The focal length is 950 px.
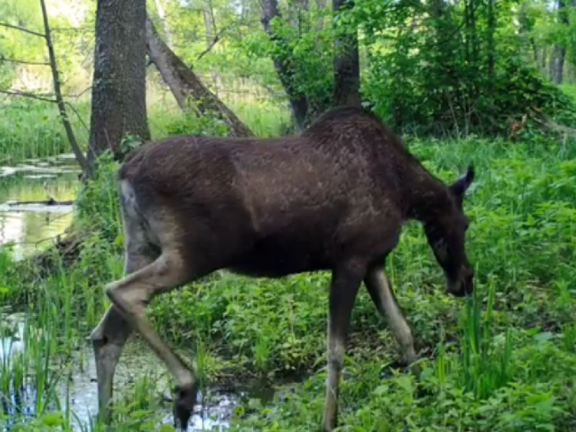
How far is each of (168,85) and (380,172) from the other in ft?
32.8

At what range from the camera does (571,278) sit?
681cm

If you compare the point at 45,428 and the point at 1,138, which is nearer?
the point at 45,428

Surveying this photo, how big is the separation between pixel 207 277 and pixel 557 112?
8.68 m

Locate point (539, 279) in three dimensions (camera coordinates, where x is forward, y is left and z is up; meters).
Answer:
(7.08, -1.85, -0.47)

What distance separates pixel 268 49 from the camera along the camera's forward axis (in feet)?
55.2

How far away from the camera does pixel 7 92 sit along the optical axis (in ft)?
34.9

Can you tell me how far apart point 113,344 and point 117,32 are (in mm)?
5789

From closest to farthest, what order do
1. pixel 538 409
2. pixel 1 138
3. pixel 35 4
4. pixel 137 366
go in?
pixel 538 409 → pixel 137 366 → pixel 1 138 → pixel 35 4

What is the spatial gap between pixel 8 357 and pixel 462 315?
2.90m

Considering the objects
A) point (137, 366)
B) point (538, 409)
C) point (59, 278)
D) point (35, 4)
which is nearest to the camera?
point (538, 409)

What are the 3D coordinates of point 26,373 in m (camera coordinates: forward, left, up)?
(6.09, 1.69, -1.02)

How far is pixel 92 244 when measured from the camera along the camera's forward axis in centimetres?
852

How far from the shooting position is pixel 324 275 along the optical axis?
745cm

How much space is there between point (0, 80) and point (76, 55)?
17.6ft

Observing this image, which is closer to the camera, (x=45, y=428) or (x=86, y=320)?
(x=45, y=428)

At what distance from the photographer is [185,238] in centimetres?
508

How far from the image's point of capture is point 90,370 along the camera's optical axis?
257 inches

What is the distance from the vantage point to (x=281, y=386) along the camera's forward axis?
240 inches

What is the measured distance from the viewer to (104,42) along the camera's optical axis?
1047cm

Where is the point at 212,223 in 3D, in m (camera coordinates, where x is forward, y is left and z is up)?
(5.07, 0.40, -0.04)

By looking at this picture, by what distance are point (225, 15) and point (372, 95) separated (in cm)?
1369

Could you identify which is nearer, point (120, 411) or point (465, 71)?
point (120, 411)
